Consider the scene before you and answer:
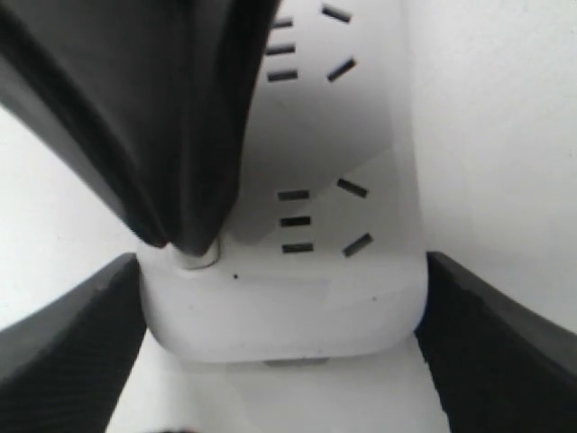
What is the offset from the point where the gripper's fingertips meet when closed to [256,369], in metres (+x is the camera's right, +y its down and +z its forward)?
(-0.011, 0.021, 0.017)

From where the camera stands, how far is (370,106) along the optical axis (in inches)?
4.20

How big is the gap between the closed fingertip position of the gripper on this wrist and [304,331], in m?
0.015

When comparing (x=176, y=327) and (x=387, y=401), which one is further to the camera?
(x=387, y=401)

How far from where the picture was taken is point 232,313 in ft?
0.350

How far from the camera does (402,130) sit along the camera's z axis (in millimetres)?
107

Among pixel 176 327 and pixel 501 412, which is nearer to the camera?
pixel 501 412

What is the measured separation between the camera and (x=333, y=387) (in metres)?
0.134

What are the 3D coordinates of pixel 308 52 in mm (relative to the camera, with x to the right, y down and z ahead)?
(5, -35, 108)

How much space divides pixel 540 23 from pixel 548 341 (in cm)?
9.9

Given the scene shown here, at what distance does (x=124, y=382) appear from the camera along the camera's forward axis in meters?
0.105

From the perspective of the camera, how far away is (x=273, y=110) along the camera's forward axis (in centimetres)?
10.8

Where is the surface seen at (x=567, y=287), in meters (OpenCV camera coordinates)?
(0.080, 0.026, 0.128)

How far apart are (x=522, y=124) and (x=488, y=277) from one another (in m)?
0.046

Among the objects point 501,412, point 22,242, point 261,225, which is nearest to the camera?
point 501,412

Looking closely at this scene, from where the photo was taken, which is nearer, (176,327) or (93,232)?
(176,327)

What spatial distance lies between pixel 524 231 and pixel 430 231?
2.6 cm

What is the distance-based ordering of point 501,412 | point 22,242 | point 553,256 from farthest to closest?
1. point 22,242
2. point 553,256
3. point 501,412

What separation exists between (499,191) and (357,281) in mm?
58

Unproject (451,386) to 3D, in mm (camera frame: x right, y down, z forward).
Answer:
(39, 45, 106)

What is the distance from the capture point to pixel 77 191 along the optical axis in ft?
0.487

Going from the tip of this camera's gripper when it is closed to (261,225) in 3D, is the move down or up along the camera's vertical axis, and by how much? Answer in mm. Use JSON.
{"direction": "up", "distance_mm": 25}

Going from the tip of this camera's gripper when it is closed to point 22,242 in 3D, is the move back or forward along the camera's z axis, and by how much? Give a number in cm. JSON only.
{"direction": "forward", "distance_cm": 3.0}

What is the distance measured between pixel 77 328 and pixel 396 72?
88 mm

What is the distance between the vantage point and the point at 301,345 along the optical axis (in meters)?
0.105

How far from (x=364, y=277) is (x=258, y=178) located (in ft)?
0.113

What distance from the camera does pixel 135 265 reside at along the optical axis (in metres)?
0.112
